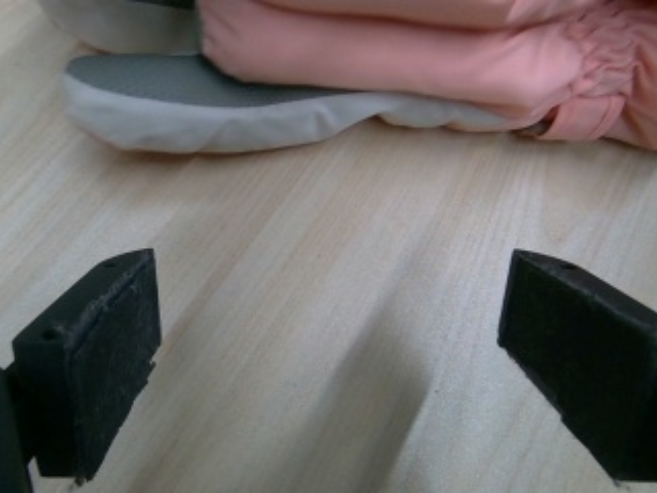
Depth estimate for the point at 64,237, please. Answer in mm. 118 millimetres.
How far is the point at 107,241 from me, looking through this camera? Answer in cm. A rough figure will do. 12 centimetres.
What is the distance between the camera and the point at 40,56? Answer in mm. 138 millimetres.
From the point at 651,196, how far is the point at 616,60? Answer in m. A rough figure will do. 0.06 metres.
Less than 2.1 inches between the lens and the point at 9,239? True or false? False.
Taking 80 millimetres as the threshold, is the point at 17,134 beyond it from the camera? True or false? True.
